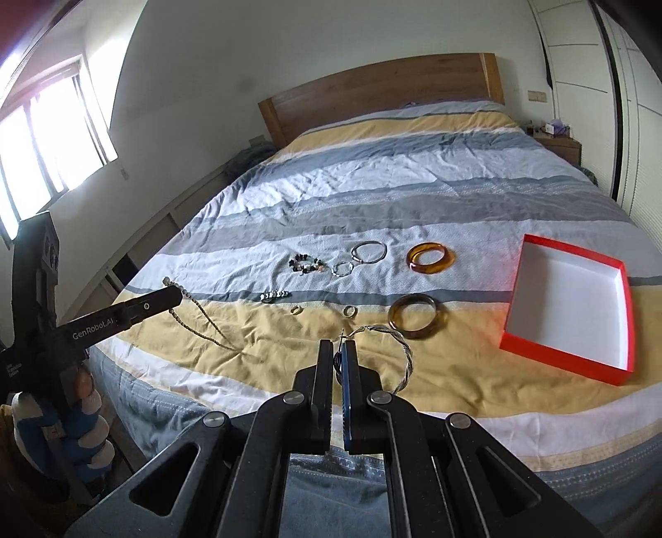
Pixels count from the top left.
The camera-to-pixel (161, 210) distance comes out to 1.410 m.
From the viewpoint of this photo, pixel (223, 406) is 0.307 m away.
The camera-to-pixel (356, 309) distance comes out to 0.393 m.
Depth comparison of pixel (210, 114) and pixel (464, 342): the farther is pixel (210, 114).
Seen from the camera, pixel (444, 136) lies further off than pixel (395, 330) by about 0.670 m.
